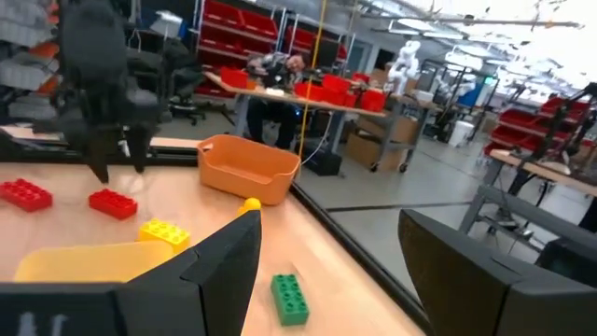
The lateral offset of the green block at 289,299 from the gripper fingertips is 2.3 cm to the left.
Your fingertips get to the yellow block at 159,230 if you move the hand 20.4 cm to the left, 16.6 cm down and 25.9 cm forward.
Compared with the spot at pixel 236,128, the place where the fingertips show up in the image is lower.
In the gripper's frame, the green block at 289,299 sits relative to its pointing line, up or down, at 21.6 cm down.
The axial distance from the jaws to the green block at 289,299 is 18.7 cm.
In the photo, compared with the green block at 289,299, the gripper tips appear higher.
